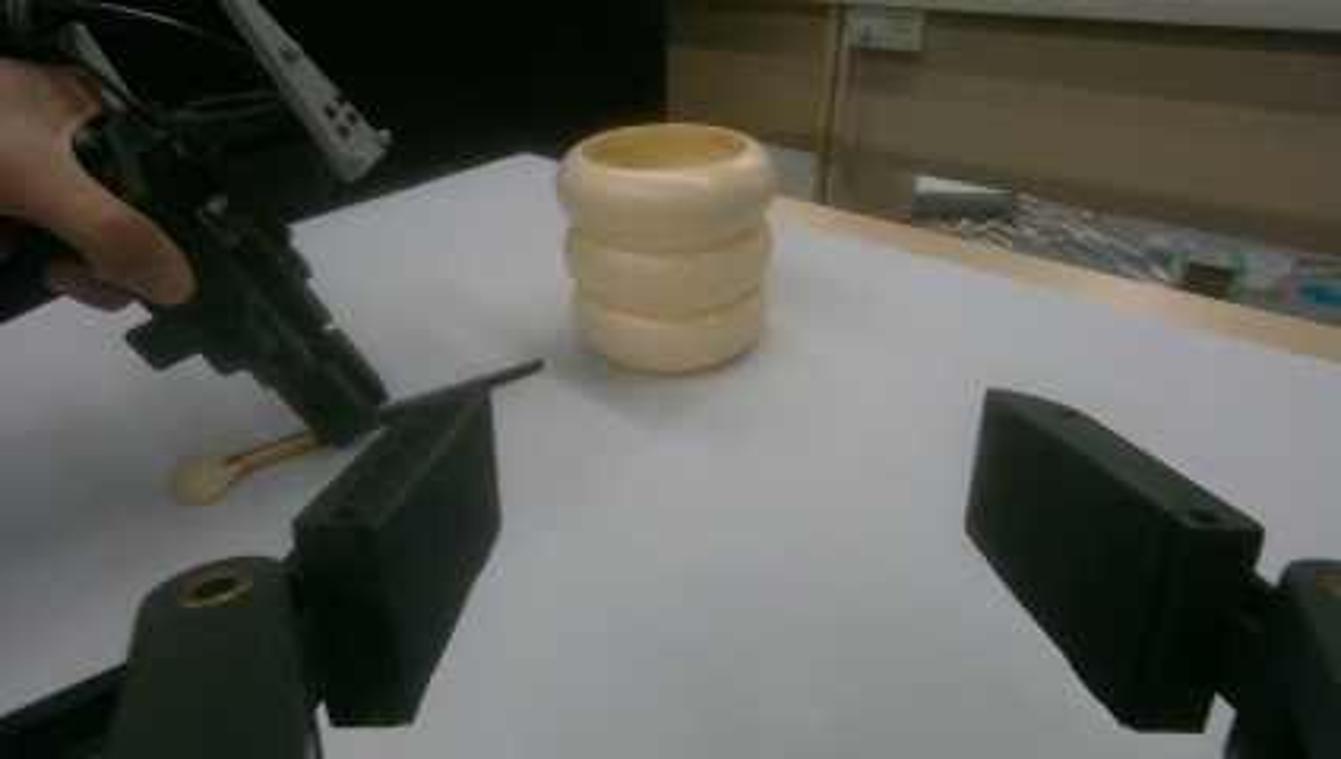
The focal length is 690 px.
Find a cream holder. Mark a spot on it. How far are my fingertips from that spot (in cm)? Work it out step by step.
Where the fingertips would meet: at (724, 419), depth ~ 11.2 cm
Cream holder: at (662, 181), depth ~ 28.6 cm
Forward = object depth - fingertip depth = 28.6 - 11.2 = 17.4 cm
Right of the fingertips ~ -1.2 cm
Down from the fingertips ~ -8.9 cm
Straight-line distance = sqrt(forward**2 + right**2 + down**2) = sqrt(17.4**2 + (-1.2)**2 + (-8.9)**2) = 19.6 cm
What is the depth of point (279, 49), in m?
0.216
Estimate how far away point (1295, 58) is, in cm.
116.1
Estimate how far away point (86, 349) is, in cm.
36.5
